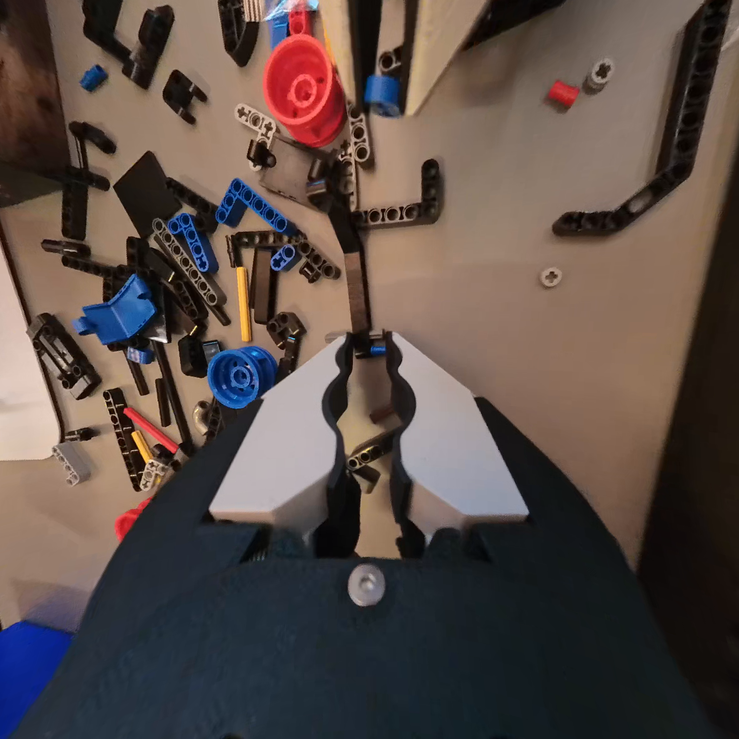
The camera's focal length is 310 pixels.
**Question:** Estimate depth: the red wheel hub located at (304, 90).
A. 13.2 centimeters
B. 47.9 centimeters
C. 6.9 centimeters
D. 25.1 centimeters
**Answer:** A

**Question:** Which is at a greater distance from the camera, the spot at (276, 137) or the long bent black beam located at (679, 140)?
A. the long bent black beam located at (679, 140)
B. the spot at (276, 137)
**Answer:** B

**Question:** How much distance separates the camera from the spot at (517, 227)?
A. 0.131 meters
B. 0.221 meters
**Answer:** A

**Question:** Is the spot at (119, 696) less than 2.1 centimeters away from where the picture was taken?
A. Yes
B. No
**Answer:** B

